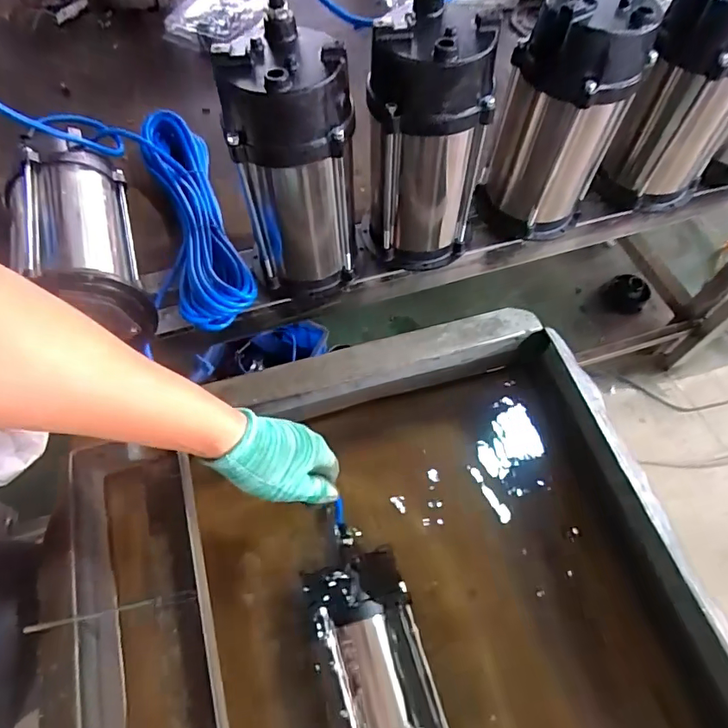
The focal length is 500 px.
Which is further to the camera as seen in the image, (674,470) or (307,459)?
(674,470)

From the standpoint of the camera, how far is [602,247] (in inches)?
66.60

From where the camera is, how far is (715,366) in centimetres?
144.0

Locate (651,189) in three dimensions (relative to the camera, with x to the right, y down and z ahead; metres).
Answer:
(0.377, -0.229, 0.658)

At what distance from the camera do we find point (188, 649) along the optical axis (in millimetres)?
434

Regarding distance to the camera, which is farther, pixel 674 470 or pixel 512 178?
pixel 674 470

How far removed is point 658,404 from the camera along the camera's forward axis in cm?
136.2

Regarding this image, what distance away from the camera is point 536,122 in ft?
1.829

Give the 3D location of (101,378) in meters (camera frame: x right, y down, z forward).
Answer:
(-0.174, 0.009, 0.328)

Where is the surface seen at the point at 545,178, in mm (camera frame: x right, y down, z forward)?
(213, -217, 588)

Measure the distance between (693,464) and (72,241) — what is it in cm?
142.8

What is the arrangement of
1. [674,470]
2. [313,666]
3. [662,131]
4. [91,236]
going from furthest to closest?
[674,470] → [662,131] → [91,236] → [313,666]

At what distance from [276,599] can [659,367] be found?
1.288m

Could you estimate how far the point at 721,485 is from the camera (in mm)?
1253

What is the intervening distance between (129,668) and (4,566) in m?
0.167

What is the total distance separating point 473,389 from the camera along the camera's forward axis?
0.684 metres

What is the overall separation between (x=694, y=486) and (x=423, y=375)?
3.361ft

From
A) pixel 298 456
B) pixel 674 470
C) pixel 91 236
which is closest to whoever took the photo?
pixel 298 456

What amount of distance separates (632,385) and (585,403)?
96.2 centimetres

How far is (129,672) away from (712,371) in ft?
5.134

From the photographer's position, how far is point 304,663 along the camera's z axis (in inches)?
19.69

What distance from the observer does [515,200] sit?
2.086 feet

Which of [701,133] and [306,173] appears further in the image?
[701,133]
